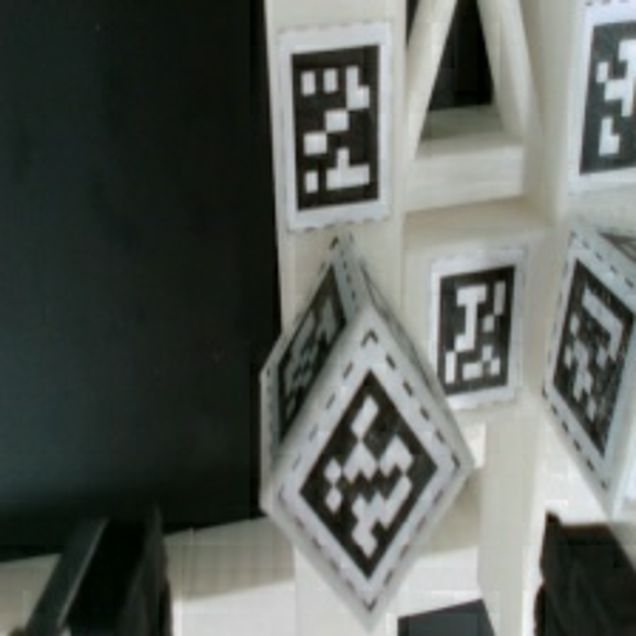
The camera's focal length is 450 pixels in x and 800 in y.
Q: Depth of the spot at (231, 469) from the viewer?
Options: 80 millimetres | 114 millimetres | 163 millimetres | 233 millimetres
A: 233 millimetres
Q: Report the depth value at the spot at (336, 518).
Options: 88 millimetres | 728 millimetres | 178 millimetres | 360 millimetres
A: 88 millimetres
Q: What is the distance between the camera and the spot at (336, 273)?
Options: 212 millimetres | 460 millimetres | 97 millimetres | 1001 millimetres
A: 97 millimetres
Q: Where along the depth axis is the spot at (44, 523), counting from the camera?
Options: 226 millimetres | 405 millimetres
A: 226 millimetres
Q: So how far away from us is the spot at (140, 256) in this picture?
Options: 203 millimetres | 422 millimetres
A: 203 millimetres
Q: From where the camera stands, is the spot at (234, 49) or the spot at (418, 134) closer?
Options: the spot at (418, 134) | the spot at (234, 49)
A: the spot at (418, 134)
